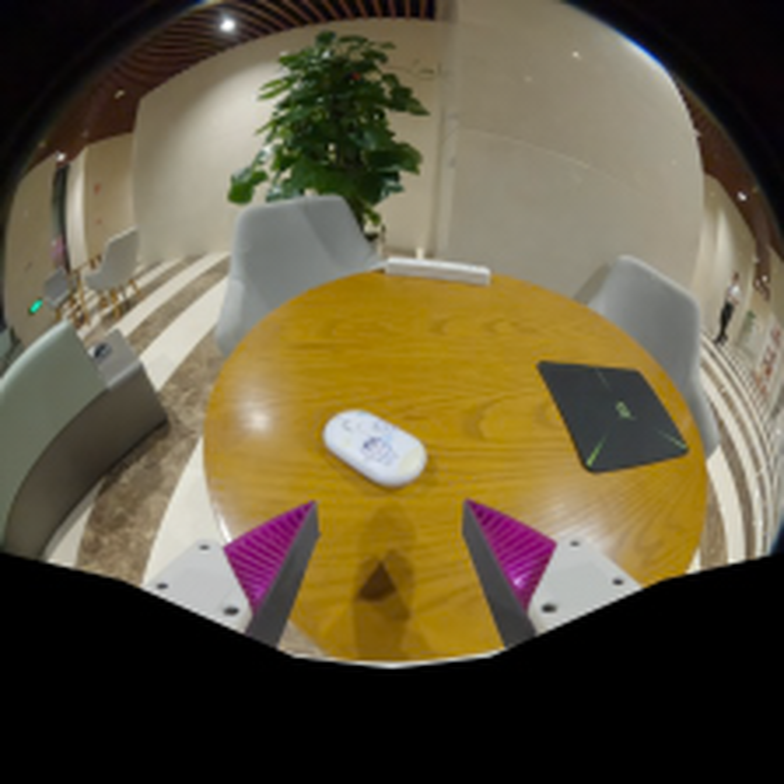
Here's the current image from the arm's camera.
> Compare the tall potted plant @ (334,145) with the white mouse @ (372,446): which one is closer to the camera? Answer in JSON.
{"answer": "white mouse"}
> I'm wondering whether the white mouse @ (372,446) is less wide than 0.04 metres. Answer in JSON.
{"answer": false}
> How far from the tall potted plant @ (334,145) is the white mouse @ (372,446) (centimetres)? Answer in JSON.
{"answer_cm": 165.5}
